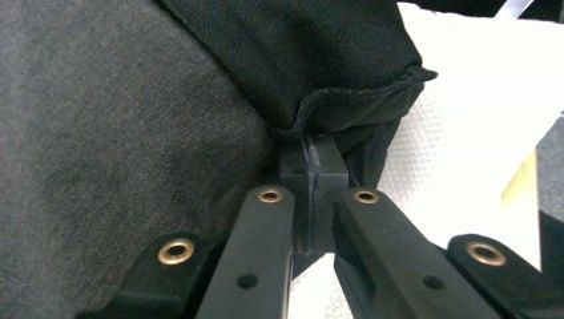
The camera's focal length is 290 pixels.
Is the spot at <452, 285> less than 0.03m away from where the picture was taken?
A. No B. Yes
A. No
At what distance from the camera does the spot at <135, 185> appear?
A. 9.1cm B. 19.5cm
A. 9.1cm
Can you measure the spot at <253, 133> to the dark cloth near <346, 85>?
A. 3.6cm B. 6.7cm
A. 3.6cm
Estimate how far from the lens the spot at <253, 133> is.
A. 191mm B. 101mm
B. 101mm
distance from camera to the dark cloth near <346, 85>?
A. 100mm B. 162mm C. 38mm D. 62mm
A. 100mm
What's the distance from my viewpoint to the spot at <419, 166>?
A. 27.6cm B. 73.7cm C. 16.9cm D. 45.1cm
C. 16.9cm
